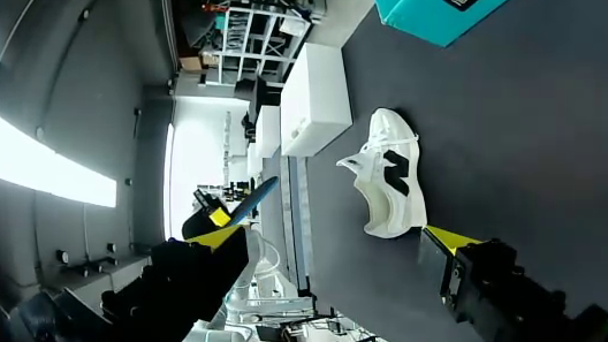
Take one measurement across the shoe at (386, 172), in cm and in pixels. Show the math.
True size ≈ 13.9 cm
Edge pixels: (355, 186), (417, 160)
Apparent size = √((417 − 355)² + (186 − 160)²) = 67 px
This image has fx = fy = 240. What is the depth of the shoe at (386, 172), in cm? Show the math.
Depth = focal length × true size ÷ apparent size = 240 × 13.9 ÷ 67 = 49.8 cm
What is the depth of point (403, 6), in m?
0.315
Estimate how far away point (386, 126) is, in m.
0.513
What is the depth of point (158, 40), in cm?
320.3
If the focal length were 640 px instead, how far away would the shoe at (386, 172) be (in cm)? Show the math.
Depth = focal length × true size ÷ apparent size = 640 × 13.9 ÷ 67 = 132.8 cm
